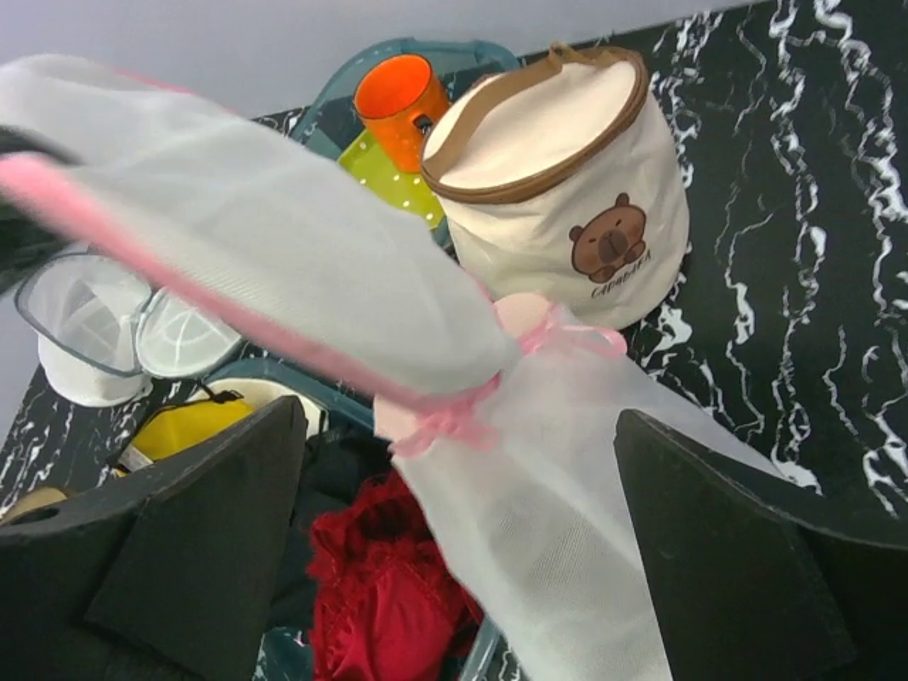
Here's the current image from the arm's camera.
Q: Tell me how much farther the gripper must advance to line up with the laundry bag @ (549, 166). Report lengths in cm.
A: Looks like 21.6 cm.
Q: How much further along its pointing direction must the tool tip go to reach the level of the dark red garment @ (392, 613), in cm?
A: Approximately 2.2 cm.
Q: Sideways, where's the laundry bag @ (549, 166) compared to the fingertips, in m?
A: Best guess: 0.057 m right.
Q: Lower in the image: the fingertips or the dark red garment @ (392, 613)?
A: The dark red garment @ (392, 613) is lower in the image.
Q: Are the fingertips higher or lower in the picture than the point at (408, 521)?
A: In the picture, the fingertips appear higher than the point at (408, 521).
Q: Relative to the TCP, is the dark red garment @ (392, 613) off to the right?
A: no
